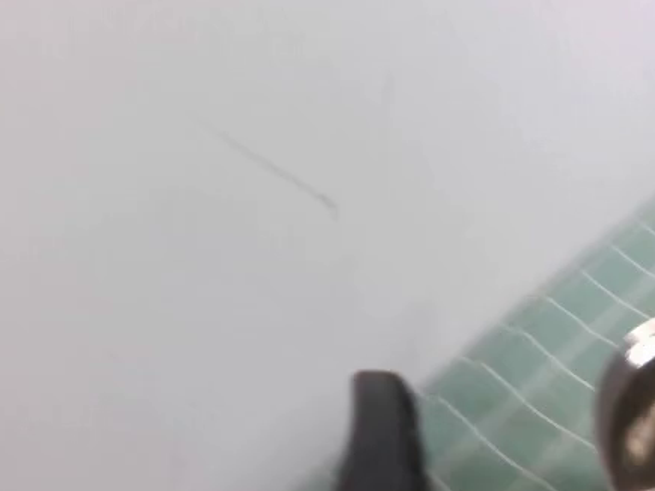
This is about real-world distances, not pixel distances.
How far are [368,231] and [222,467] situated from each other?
15.8cm

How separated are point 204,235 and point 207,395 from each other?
0.345 feet

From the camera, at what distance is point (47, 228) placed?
0.345 meters

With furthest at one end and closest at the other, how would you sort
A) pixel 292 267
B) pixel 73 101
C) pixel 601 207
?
pixel 601 207, pixel 292 267, pixel 73 101

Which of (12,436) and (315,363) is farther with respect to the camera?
(315,363)

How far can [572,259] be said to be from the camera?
75.7cm

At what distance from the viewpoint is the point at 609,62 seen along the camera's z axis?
0.633m

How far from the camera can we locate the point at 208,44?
35.4 centimetres

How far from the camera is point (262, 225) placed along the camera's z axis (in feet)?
1.440

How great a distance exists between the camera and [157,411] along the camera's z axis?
457 millimetres

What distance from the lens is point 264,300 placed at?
0.469 metres

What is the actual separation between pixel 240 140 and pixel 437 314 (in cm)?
26.9

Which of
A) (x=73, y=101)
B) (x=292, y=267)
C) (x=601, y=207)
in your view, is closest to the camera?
(x=73, y=101)

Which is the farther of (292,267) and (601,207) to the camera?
(601,207)

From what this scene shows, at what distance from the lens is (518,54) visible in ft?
1.756

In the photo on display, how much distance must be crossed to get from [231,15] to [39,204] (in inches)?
4.11

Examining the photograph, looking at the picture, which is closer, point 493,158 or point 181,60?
point 181,60

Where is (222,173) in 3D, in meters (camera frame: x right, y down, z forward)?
(-0.047, -0.032, 0.399)

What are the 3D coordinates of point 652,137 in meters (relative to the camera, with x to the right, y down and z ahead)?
(0.266, -0.089, 0.766)

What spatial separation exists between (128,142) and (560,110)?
354 millimetres

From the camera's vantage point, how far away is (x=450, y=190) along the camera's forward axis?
55.5cm

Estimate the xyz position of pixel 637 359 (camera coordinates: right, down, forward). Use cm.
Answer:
(16.7, 6.1, 50.9)

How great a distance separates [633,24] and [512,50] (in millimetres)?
153
